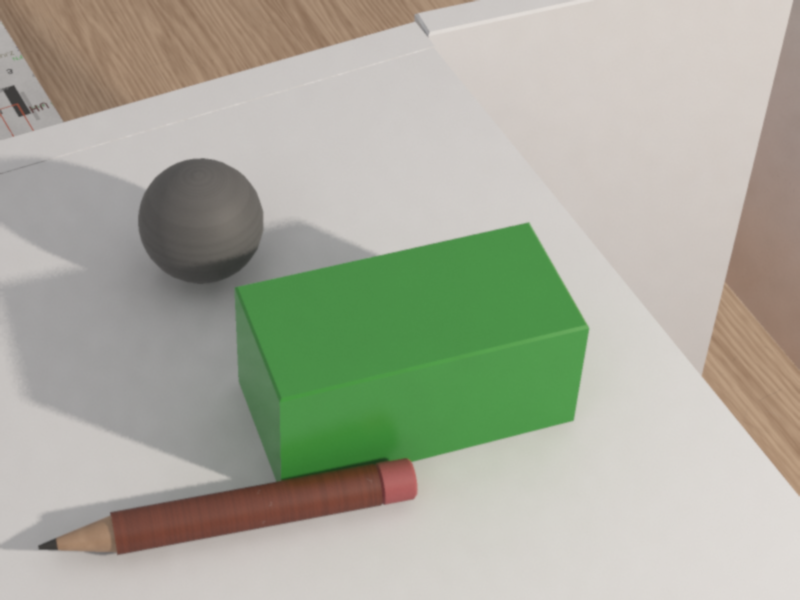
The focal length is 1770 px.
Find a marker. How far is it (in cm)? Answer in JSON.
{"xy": [243, 509], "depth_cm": 49.7}
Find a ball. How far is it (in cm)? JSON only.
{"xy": [200, 221], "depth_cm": 54.4}
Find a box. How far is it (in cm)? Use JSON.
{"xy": [409, 353], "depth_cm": 49.7}
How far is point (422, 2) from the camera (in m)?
1.370
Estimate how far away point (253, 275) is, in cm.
57.6
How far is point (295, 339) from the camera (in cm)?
49.9
